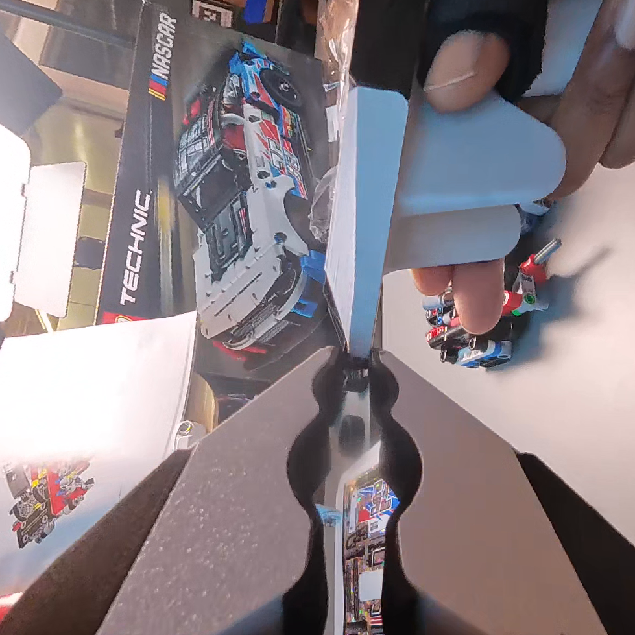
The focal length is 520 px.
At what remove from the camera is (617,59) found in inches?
6.15

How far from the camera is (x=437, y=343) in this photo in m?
0.298

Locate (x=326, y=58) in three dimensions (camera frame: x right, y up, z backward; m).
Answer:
(0.018, 0.283, -0.649)

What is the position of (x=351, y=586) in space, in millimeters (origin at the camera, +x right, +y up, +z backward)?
(31, -226, -403)

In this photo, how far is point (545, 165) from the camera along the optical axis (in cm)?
14.1

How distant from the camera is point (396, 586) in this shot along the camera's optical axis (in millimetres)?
66

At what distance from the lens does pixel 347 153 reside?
0.141 meters

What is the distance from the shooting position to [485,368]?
30.5 cm

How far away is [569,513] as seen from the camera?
0.076 m

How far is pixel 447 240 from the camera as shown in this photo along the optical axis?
175 mm

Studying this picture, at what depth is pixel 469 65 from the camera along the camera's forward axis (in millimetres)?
135
